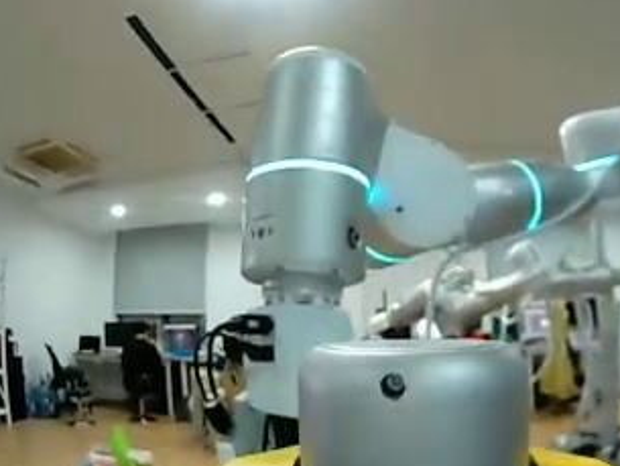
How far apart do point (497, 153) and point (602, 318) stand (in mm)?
2347

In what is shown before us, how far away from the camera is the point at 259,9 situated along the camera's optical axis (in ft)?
6.959

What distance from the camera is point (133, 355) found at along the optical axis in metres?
4.546

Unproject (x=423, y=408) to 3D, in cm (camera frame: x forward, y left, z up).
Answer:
(6.7, -1.8, -3.0)

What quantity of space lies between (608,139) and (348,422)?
60.4cm

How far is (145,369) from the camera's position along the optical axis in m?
4.541

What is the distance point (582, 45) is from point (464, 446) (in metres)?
2.844

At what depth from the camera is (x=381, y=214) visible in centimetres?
36.1

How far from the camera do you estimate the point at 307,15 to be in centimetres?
217.5

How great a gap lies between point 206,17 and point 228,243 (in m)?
3.245

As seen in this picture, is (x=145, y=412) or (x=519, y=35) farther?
(x=145, y=412)

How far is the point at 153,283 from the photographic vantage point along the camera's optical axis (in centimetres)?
517.3

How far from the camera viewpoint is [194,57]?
2.524m

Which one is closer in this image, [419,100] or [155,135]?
[419,100]

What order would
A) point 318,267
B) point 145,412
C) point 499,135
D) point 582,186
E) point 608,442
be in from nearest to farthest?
1. point 318,267
2. point 582,186
3. point 608,442
4. point 499,135
5. point 145,412

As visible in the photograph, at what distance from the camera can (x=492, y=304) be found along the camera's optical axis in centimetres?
137.0

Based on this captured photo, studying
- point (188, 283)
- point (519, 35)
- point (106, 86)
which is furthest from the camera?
point (188, 283)

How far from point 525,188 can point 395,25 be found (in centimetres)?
209.1

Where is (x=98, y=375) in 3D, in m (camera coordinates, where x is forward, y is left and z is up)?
(4.822, 2.794, -1.673)

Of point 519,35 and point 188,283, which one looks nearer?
point 519,35

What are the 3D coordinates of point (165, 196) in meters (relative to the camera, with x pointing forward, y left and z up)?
(4.692, 1.651, 0.423)

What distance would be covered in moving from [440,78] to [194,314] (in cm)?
377.6

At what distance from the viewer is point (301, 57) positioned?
0.331 m
